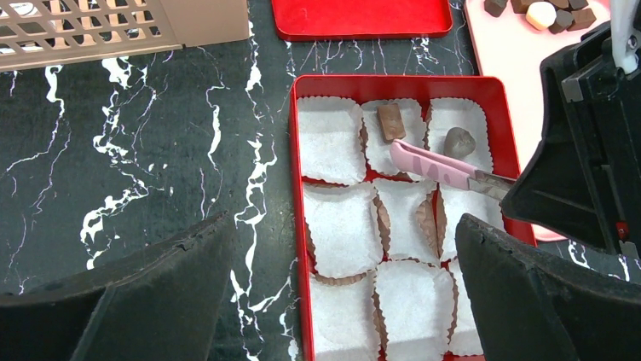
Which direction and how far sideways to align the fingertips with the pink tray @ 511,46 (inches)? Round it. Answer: Centering the tool tip on the pink tray @ 511,46 calls for a sideways translation of 8 in right.
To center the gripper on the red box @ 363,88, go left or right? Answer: With respect to the fingers, the red box @ 363,88 is located on the right.
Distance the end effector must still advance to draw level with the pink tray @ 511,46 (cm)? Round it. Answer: Counting only the direction the gripper points, the pink tray @ 511,46 is ahead of the jaw tips by 32 cm.
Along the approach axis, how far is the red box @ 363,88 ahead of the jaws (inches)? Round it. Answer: Only counting the approach direction, the red box @ 363,88 is forward of the fingertip plane by 8 in.
